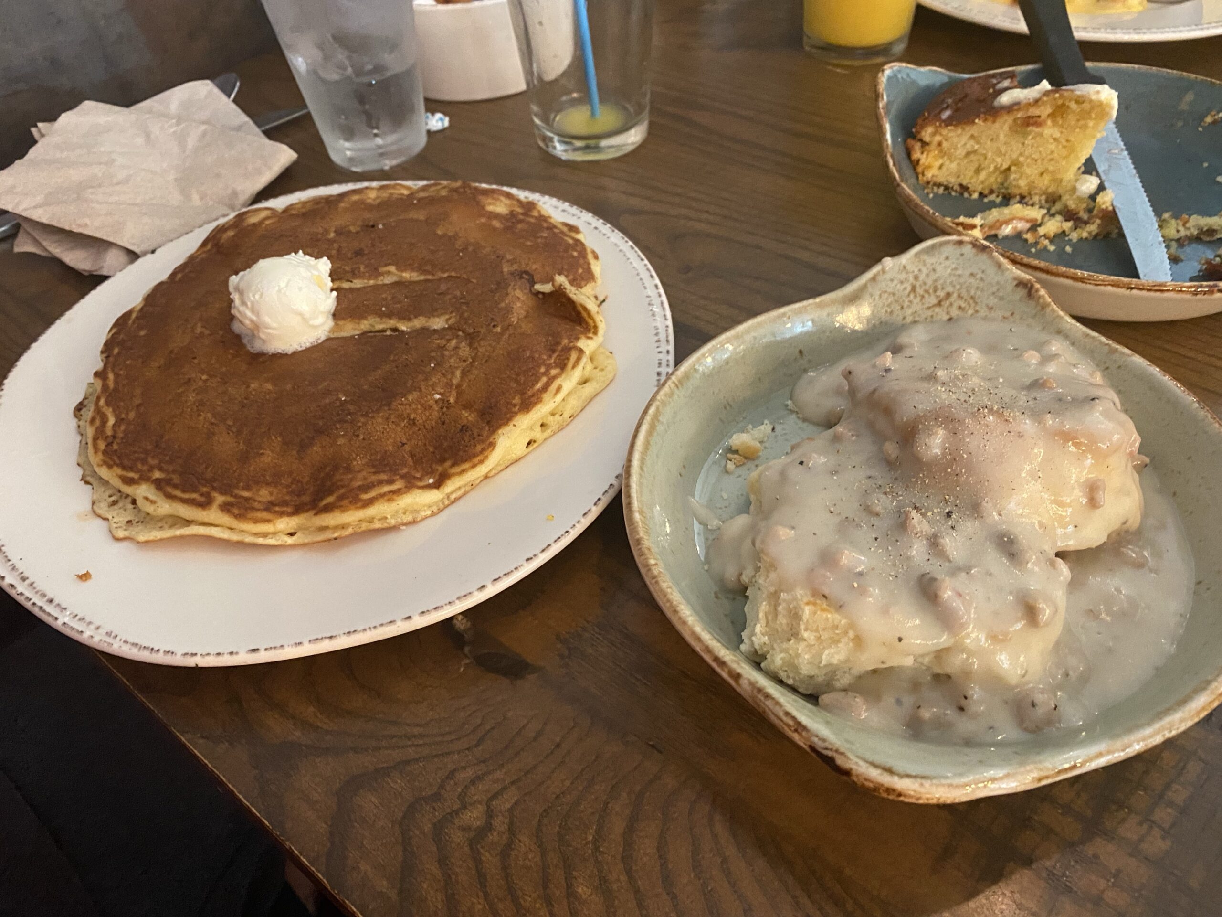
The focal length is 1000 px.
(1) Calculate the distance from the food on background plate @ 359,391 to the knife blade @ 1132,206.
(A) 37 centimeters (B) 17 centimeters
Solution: A
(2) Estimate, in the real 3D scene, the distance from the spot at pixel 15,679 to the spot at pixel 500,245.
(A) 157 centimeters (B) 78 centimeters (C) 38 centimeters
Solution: C
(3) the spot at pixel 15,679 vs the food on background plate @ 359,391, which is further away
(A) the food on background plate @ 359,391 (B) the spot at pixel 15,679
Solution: B
